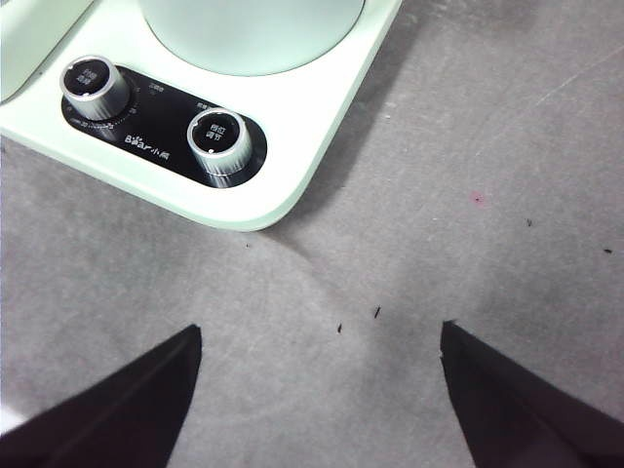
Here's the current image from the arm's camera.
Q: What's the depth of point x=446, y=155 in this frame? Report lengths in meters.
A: around 0.322 m
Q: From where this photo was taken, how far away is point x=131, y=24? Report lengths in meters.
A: around 0.294 m
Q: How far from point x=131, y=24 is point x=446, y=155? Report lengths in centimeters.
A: around 23.4 cm
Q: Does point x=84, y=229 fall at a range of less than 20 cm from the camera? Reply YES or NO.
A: NO
